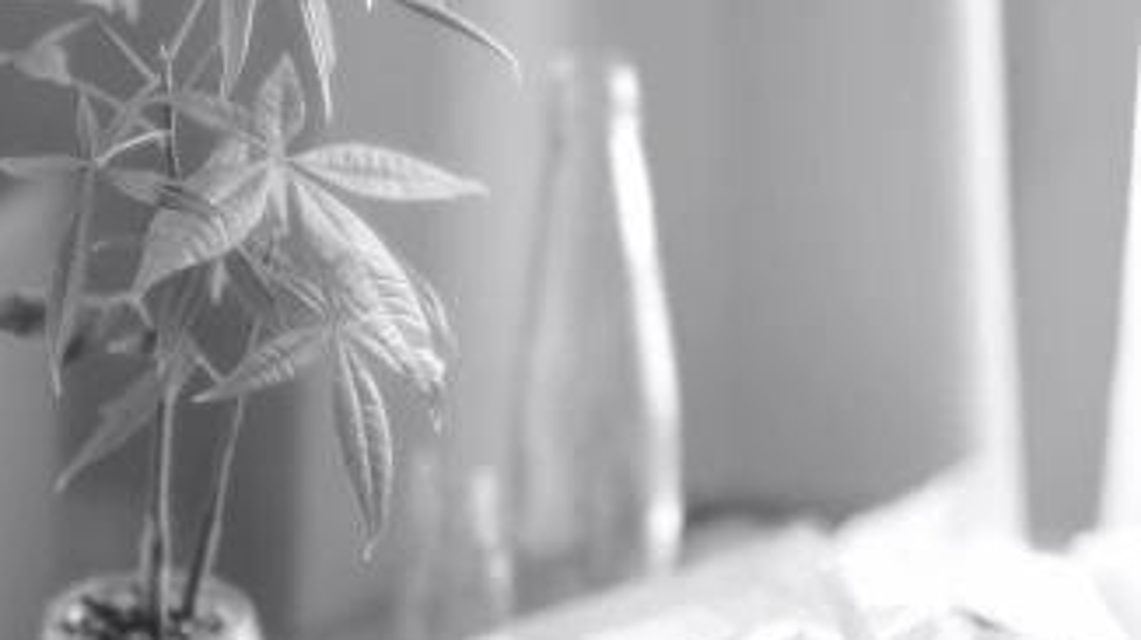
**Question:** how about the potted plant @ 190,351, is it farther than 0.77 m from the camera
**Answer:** yes

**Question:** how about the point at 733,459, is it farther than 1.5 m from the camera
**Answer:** yes

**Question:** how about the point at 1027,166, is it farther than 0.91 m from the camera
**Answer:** yes

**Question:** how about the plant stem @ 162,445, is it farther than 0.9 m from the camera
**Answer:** yes

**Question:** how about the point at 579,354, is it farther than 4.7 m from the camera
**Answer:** no

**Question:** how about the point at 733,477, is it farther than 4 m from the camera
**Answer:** no

